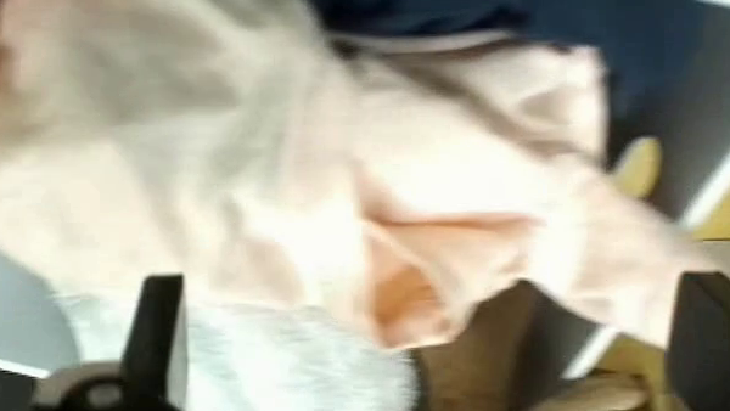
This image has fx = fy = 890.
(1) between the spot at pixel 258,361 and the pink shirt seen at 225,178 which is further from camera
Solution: The spot at pixel 258,361.
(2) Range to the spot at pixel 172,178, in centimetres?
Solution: Approximately 27.8 centimetres.
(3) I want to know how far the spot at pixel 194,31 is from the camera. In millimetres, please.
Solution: Approximately 261 millimetres.
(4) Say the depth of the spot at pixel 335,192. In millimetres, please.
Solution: Approximately 295 millimetres.
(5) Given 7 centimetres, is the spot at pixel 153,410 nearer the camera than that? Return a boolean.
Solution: False
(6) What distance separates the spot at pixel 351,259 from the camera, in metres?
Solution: Approximately 0.318 metres.
